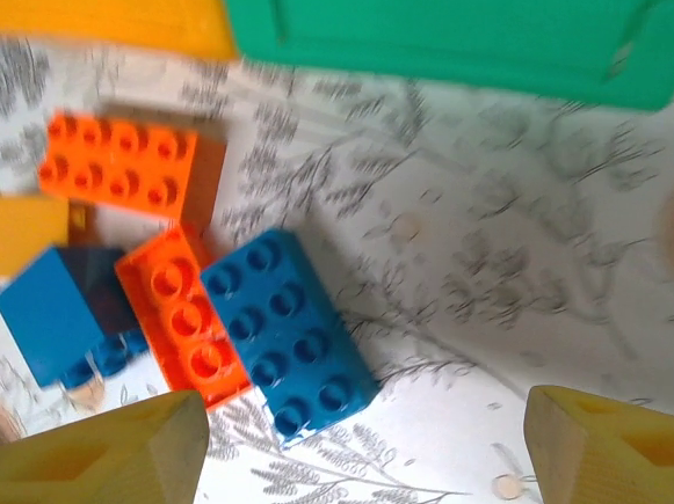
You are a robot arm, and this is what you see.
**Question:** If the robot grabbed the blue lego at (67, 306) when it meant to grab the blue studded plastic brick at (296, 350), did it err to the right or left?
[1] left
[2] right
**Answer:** 1

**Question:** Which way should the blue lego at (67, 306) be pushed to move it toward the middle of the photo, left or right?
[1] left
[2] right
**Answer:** 2

